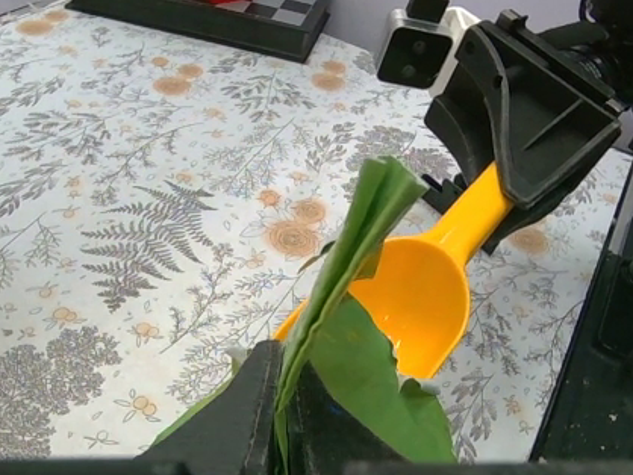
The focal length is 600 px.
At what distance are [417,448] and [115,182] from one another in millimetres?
421

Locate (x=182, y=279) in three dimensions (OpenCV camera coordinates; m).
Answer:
(-0.104, 0.032, 0.455)

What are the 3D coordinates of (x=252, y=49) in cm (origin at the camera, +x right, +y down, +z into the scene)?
(-8.0, -23.0, 74.6)

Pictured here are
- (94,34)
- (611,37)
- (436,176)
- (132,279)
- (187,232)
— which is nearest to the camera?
(611,37)

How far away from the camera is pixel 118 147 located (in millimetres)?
564

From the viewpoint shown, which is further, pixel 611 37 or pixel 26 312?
pixel 26 312

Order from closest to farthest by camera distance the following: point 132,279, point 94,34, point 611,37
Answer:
point 611,37 < point 132,279 < point 94,34

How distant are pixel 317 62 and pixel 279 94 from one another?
99mm

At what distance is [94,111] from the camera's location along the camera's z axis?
603 mm

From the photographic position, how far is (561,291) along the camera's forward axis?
51.4 centimetres

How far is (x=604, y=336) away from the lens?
1.566 ft

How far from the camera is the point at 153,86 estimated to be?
0.652 metres

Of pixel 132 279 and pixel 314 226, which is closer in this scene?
pixel 132 279

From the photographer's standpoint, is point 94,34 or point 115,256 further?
point 94,34

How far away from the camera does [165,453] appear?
3.04 inches

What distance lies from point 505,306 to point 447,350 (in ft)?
0.854

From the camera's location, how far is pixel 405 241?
0.878ft

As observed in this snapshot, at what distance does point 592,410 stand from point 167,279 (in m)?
0.330

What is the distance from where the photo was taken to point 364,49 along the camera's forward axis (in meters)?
0.856

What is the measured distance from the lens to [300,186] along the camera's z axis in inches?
22.17

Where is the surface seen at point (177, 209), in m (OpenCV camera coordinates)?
(-0.120, -0.024, 0.514)

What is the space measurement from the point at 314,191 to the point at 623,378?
301 millimetres

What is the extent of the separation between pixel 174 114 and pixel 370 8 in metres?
0.348
